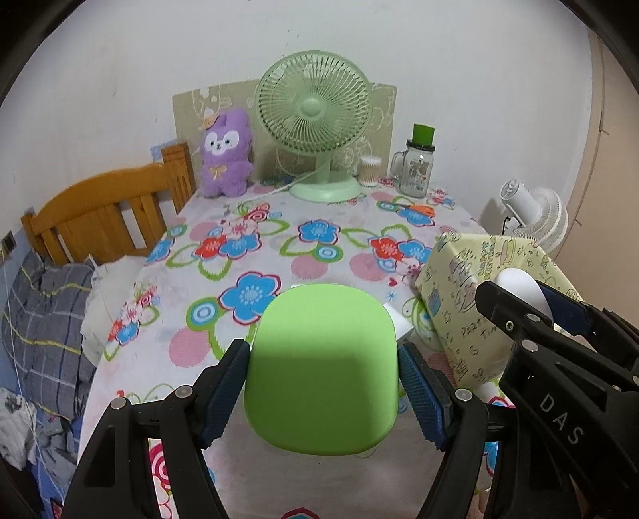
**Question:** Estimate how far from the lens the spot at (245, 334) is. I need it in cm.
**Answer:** 26.6 cm.

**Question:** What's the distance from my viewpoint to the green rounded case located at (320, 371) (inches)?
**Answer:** 4.1 in.

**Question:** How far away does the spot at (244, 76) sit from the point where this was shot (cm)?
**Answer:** 42.6 cm.

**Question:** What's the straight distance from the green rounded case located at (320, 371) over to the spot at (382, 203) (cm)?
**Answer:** 48.5 cm.

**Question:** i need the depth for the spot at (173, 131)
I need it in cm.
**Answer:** 48.1 cm.

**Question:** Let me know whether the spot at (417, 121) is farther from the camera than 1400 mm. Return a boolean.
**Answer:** False

